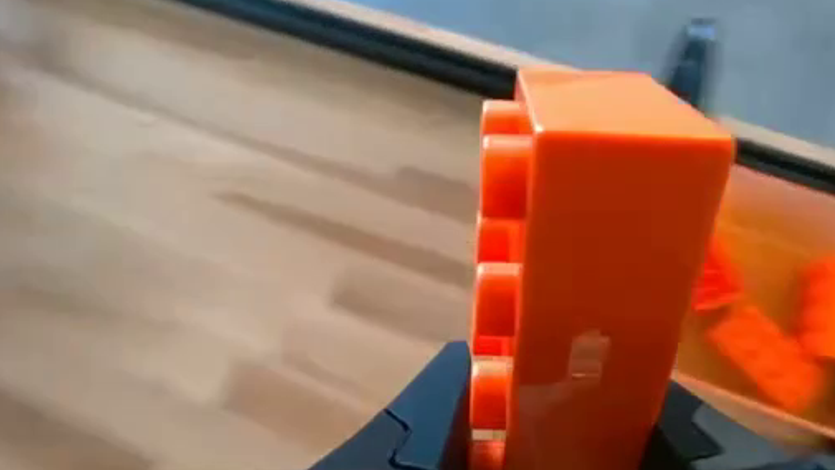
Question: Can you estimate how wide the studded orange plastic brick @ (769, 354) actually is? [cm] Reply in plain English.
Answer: To grasp the studded orange plastic brick @ (769, 354), the gripper must open about 3.5 cm.

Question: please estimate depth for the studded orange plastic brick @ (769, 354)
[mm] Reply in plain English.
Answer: The distance between the lens and the studded orange plastic brick @ (769, 354) is 328 mm.

